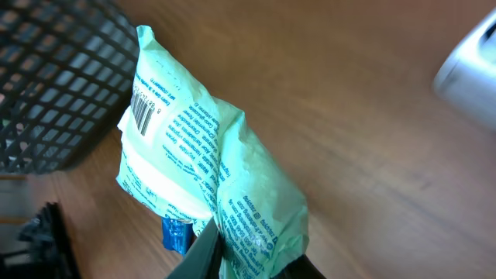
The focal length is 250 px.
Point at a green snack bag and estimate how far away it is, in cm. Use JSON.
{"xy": [200, 171], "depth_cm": 9.0}
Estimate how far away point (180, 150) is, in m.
0.092
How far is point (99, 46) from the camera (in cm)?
39.1
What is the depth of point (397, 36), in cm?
35.3
